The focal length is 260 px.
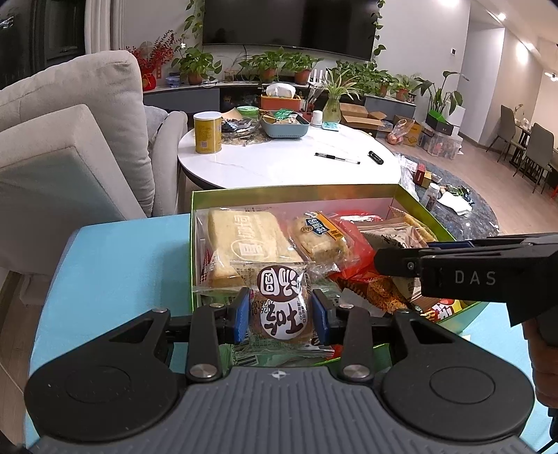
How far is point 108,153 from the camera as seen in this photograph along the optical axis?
30.9 centimetres

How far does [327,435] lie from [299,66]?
239.0cm

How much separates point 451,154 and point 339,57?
152.1cm

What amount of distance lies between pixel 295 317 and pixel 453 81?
142.46 inches

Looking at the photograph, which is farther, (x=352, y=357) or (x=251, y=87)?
(x=251, y=87)

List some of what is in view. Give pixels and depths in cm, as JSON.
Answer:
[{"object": "wrapped toast loaf", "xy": [249, 241], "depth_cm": 22.3}, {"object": "green box", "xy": [293, 193], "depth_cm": 30.2}, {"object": "blue table", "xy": [115, 265], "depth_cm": 26.4}, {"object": "cake packet", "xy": [319, 234], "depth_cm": 23.1}, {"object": "small round pastry packet", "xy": [281, 307], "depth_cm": 12.8}]

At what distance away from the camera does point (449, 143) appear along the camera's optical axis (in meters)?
2.145

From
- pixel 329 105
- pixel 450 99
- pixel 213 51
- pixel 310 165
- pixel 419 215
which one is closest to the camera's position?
pixel 419 215

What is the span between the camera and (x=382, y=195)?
336mm

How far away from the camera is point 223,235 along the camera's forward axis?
0.226 metres

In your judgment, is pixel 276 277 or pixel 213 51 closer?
pixel 276 277

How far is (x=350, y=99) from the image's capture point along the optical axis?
2140mm

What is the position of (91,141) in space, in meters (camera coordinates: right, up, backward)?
(-0.232, 0.114, -0.247)

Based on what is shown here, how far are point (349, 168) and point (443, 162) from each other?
2.079 m

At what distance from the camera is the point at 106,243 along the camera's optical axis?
288 mm

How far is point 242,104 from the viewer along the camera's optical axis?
6.535ft

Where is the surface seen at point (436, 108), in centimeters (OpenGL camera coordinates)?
(173.3, 136.8, -224.4)

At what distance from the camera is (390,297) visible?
0.213 m
